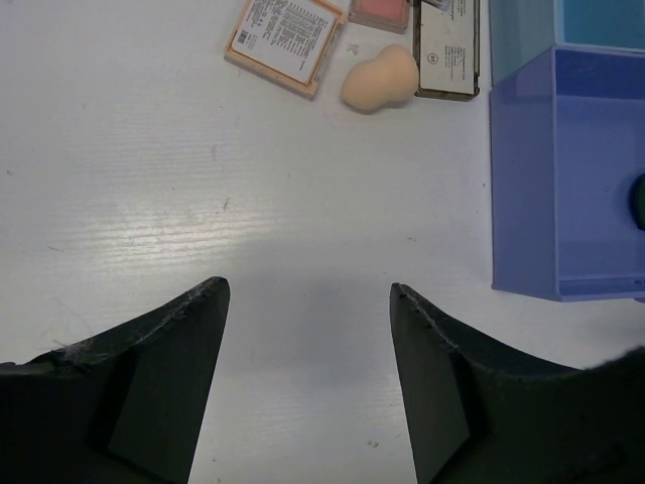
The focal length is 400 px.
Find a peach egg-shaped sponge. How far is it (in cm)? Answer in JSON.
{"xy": [379, 81], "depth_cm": 27.4}
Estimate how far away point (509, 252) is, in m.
0.30
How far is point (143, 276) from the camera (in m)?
0.27
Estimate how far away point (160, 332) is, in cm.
9.3
